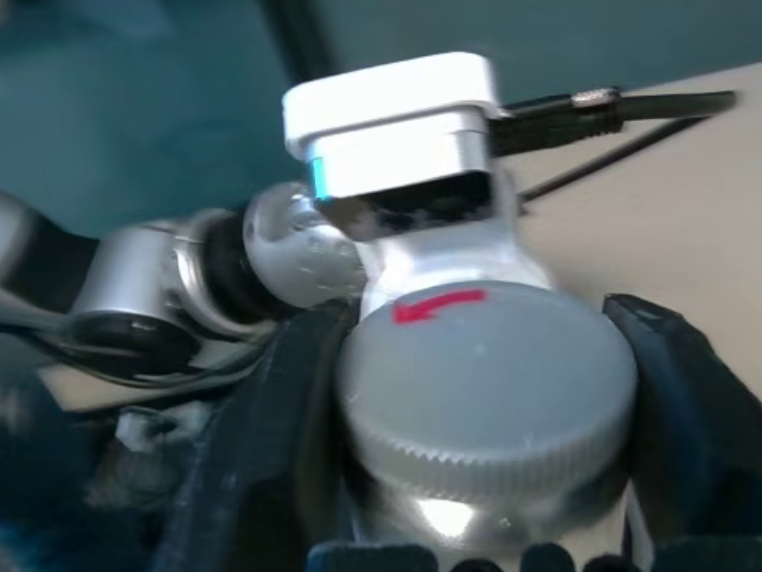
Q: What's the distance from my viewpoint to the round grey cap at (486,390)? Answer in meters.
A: 0.103
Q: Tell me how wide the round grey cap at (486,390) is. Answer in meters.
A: 0.049
